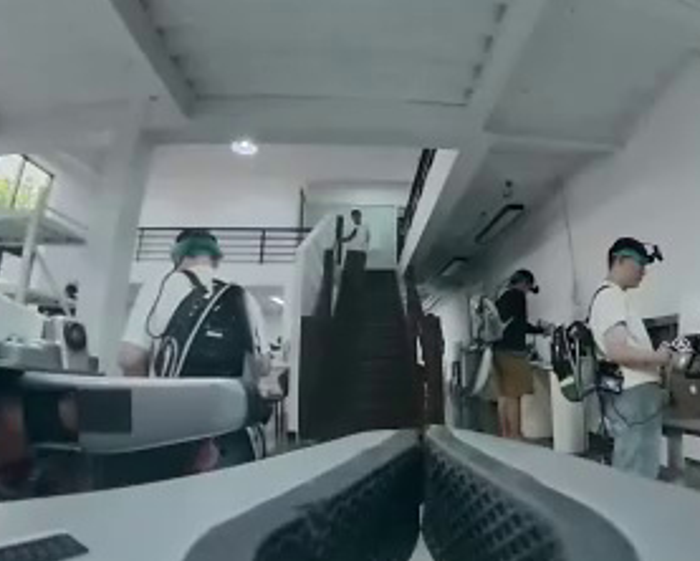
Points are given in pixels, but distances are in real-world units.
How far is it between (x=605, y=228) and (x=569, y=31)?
6.392ft

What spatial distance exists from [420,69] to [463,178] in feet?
4.251

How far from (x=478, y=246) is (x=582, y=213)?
1.812m

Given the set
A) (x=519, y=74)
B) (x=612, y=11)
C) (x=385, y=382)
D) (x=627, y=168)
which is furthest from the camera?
(x=385, y=382)

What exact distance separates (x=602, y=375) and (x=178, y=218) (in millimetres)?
5979

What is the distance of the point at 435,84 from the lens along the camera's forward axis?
100.53 inches

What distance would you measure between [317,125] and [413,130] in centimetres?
72.6

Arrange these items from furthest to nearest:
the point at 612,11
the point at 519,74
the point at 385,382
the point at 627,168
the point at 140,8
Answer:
the point at 385,382
the point at 627,168
the point at 519,74
the point at 140,8
the point at 612,11

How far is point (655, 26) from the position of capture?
1633 mm

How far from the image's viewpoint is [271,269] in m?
6.557

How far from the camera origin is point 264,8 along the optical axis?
77.01 inches

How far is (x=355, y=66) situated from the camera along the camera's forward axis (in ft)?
7.990

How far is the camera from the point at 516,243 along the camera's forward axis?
16.809 feet

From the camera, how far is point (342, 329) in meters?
5.712

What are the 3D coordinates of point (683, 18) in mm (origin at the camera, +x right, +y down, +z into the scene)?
(2058, -1630, 1503)

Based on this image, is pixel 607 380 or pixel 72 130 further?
pixel 72 130

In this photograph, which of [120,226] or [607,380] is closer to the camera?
[607,380]

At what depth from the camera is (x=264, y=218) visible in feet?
19.412

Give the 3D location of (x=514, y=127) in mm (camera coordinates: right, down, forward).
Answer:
(1366, -1286, 2855)

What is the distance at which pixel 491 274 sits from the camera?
17.294 ft

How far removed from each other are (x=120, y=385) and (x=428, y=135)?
292.8 cm

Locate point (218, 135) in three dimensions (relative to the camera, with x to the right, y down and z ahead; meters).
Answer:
(-1.055, -1.108, 2.850)

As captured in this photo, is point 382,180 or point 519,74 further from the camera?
point 382,180
